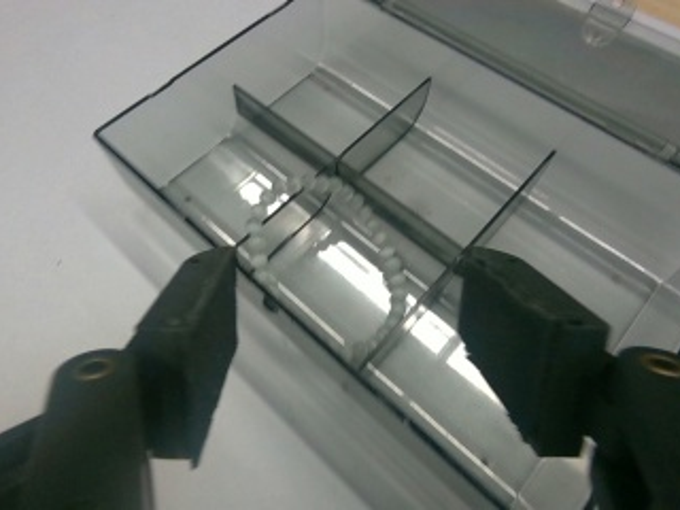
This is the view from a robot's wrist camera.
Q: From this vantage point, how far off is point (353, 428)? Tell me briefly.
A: 6.1 inches.
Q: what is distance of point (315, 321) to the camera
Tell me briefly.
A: Maybe 6.7 inches.
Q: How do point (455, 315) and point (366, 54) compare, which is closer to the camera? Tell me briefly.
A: That would be point (455, 315).
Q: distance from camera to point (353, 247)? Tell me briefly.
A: Depth: 7.3 inches.
